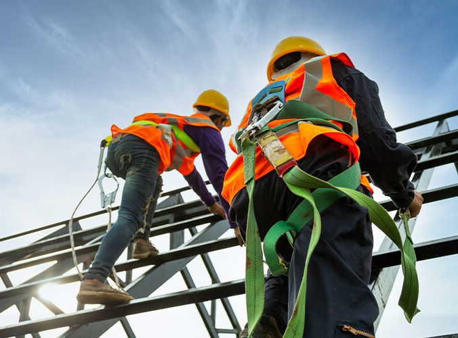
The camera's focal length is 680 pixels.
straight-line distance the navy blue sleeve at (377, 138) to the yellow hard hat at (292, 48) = 60cm
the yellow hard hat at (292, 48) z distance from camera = 285cm
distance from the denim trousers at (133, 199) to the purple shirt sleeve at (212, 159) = 67cm
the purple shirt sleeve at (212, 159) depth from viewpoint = 400cm
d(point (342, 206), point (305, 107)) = 42cm
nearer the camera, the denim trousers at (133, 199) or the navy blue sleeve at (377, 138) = the navy blue sleeve
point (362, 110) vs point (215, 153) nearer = point (362, 110)
